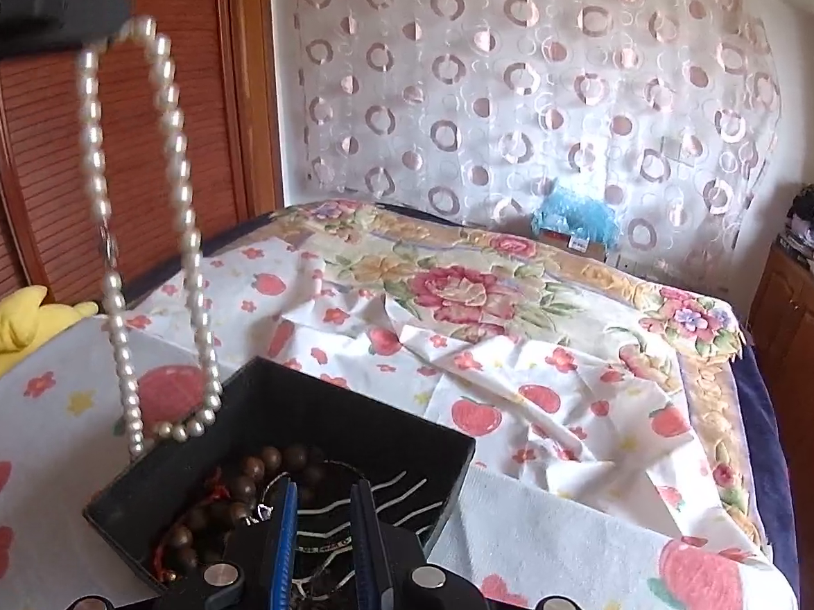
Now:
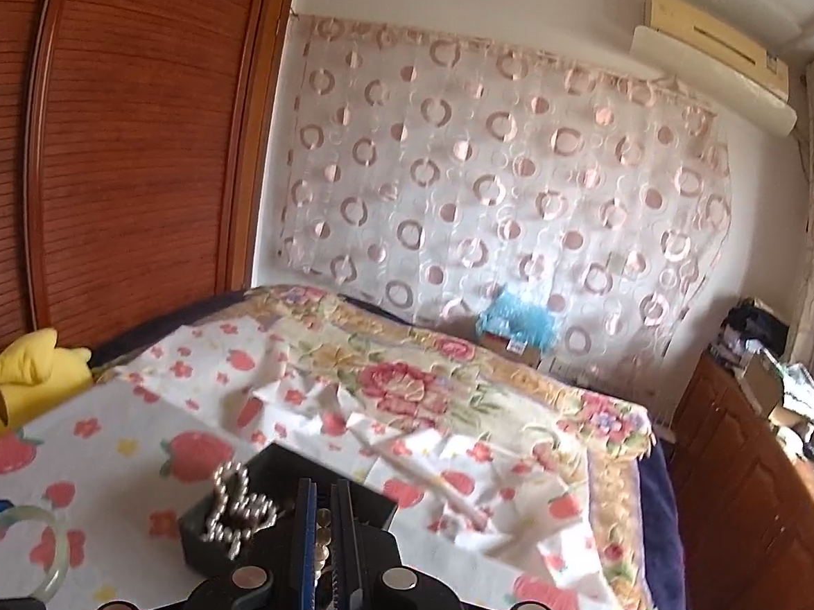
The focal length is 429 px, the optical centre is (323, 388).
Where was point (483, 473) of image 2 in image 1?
[568, 385]
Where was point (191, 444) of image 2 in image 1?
[160, 384]
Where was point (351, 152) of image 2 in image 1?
[365, 60]
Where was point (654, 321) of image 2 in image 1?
[720, 209]
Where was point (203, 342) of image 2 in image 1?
[223, 271]
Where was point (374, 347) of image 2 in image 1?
[423, 253]
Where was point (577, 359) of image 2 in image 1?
[643, 254]
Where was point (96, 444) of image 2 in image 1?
[47, 404]
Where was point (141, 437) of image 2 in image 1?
[99, 387]
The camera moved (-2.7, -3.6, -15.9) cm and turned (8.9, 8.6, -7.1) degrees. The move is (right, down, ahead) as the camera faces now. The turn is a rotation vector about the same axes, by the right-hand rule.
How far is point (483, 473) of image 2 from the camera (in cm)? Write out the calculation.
Match in image 1: (568, 385)
Lens distortion: too large to triangulate
Depth by eye ≈ 88.5 cm
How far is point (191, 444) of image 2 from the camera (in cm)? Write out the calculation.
Match in image 1: (160, 384)
Lens distortion: small
With the camera's turn undone = (160, 384) rotated by (-8.9, -8.6, 7.1) degrees = (77, 427)
Disparity in x = 77 - 191 = -114 px
Pixels from centre = 77 - 323 = -246 px
Depth = (focal length × move right - pixels from centre × move ahead) / disparity = (429 × (-2.7) - (-246) × (-15.9)) / (-114) = (-1158.3 - 3911.4) / (-114) = -5069.7 / (-114) = 44.5 cm
